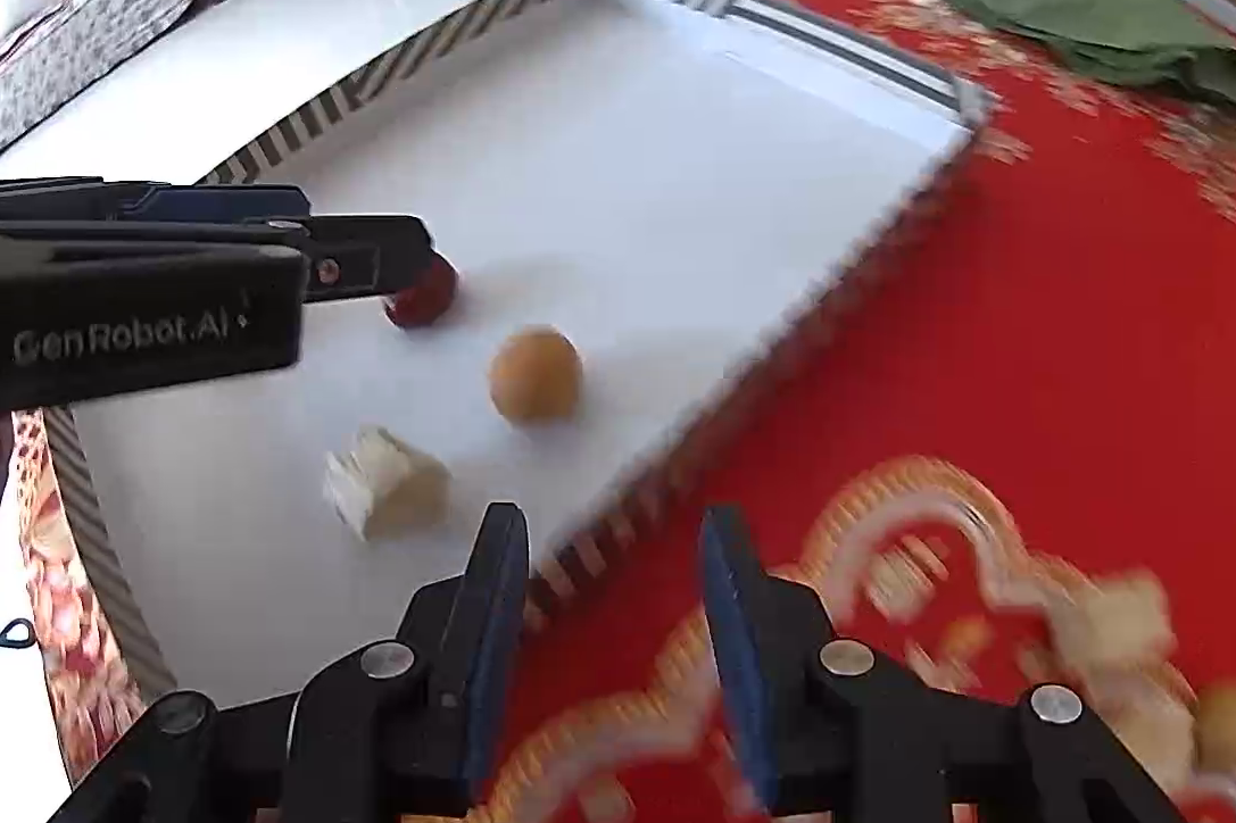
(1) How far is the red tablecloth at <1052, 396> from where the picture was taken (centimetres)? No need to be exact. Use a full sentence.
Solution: From the viewpoint of this photo, the red tablecloth at <1052, 396> is 19 cm away.
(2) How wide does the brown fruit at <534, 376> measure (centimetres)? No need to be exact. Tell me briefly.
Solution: Measured across, the brown fruit at <534, 376> comes to 3 cm.
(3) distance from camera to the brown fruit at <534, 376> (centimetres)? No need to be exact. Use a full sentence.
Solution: The z-distance from the camera to the brown fruit at <534, 376> is 19 cm.
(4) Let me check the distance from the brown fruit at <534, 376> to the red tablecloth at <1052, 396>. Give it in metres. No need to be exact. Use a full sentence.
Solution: In the real scene, the brown fruit at <534, 376> and the red tablecloth at <1052, 396> are separated by 0.16 m, point to point.
